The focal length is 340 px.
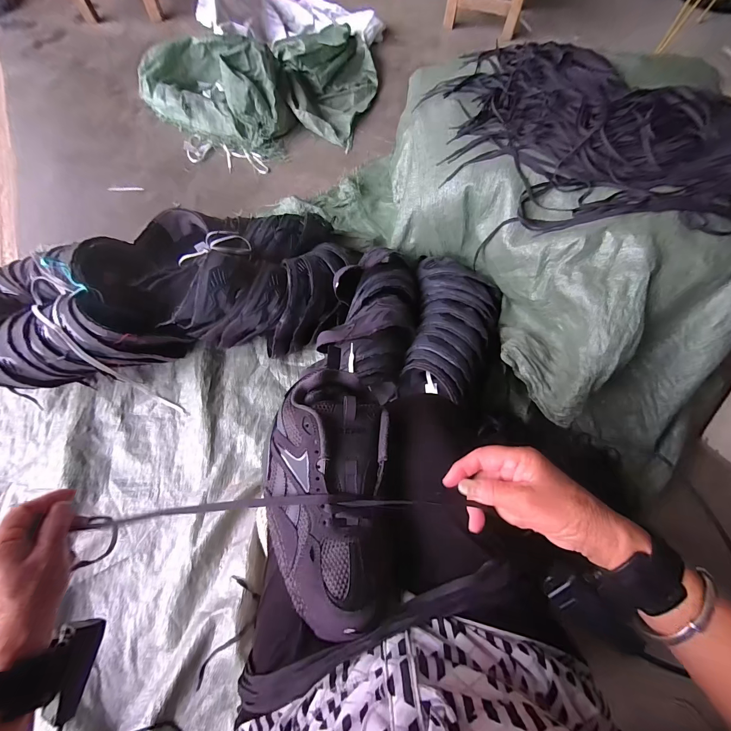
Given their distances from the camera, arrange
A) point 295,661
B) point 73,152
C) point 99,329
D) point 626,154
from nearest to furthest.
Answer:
point 295,661 → point 626,154 → point 99,329 → point 73,152

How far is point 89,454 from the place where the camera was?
73.8cm

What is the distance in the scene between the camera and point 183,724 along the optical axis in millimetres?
586

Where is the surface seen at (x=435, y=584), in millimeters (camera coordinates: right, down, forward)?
(68, 212, 326)

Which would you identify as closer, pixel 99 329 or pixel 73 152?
pixel 99 329

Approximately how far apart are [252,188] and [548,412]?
1.042m

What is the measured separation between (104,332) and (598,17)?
2.579m

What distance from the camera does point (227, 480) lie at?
0.722m

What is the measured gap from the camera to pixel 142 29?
1429 millimetres

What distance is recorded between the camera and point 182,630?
2.067ft

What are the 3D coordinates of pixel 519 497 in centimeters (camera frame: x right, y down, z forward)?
(13.0, 11.2, 28.4)

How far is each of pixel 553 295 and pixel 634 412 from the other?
34.0 centimetres

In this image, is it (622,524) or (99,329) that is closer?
(622,524)

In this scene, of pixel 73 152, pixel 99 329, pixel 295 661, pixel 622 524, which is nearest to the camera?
pixel 622 524

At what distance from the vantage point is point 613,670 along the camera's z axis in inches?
26.87

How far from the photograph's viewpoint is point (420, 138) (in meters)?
0.747

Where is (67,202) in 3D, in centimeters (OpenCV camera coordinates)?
(-93.7, -51.3, 105.6)

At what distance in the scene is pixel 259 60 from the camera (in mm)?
1003

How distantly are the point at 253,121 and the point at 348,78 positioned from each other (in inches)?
17.71

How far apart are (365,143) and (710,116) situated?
887 mm

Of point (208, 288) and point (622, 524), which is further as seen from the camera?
point (208, 288)

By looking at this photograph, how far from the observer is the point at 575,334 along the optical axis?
604 millimetres

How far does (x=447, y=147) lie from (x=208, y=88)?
41.23 inches
